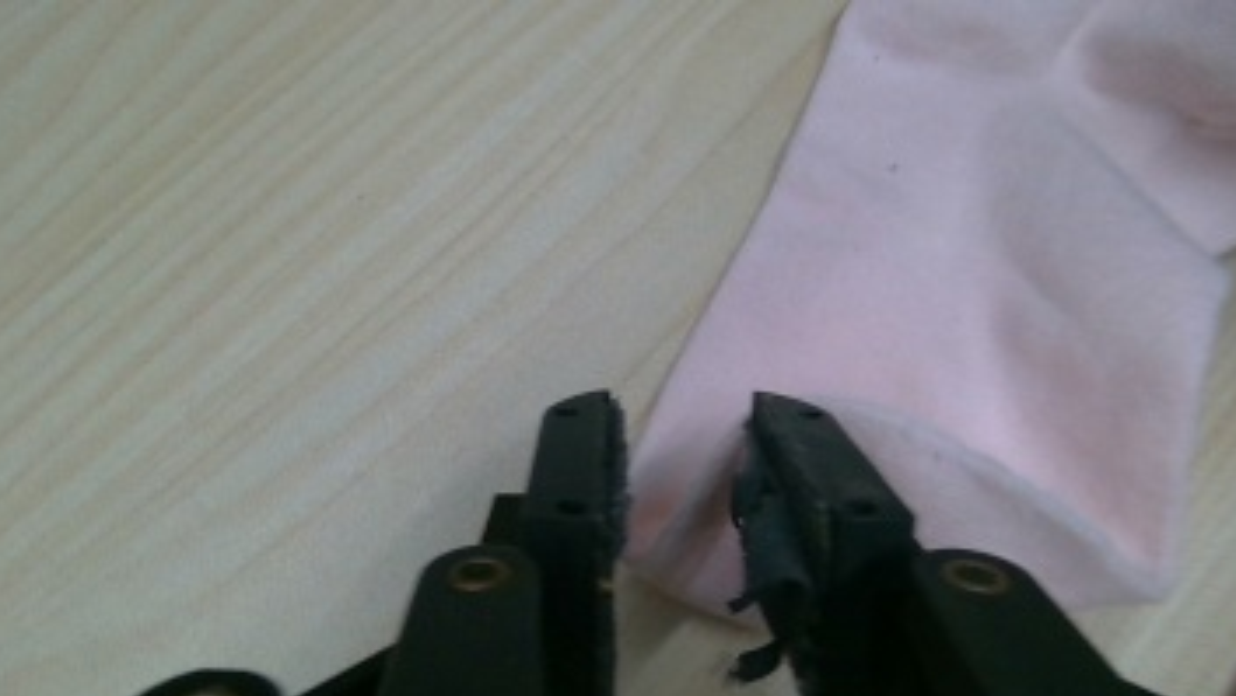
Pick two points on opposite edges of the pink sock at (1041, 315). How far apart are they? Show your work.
True span ≈ 8.2 cm
Endpoints: (771, 198), (1198, 384)
Apparent span = √((1198 − 771)² + (384 − 198)²) = 466 px
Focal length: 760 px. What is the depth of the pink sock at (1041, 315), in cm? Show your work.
Depth = focal length × true span / apparent span = 760 × 8.2 / 466 = 13.4 cm
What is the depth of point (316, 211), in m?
0.15
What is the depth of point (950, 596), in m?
0.07
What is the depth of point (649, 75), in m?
0.15
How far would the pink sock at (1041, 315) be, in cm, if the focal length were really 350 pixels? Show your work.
Depth = focal length × true span / apparent span = 350 × 8.2 / 466 = 6.2 cm
